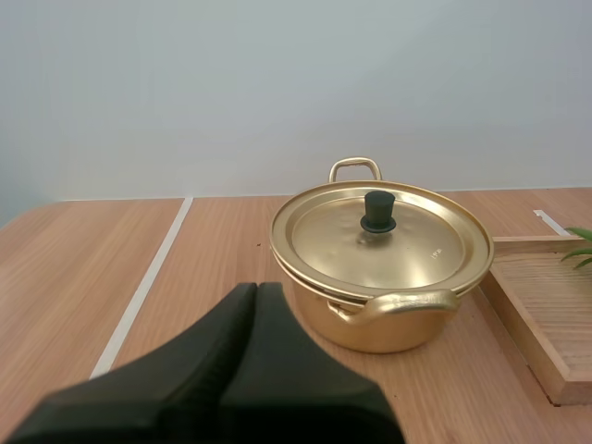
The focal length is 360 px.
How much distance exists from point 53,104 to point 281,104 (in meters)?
0.275

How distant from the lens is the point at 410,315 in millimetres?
226

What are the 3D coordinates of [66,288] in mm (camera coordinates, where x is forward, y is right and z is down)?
(342, -227, 65)

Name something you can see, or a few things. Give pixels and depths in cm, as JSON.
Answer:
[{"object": "golden pot", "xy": [375, 310], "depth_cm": 20.8}, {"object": "desk", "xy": [111, 250], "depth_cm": 39.6}]

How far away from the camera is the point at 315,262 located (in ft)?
0.851

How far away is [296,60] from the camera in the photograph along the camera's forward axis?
0.406 m

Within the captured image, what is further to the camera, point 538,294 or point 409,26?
point 409,26

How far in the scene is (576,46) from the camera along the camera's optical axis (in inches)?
15.81

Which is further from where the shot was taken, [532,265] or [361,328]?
[532,265]

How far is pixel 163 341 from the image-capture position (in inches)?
11.20

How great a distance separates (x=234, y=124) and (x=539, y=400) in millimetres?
398

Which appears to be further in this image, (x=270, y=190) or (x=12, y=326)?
(x=270, y=190)

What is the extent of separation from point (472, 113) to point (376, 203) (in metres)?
0.256

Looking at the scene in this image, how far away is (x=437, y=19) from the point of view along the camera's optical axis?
15.20 inches

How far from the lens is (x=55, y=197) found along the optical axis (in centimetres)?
49.6

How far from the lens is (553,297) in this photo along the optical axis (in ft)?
1.003

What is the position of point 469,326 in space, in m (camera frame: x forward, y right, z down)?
(0.293, 0.137, 0.087)

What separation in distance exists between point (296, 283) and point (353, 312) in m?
0.050
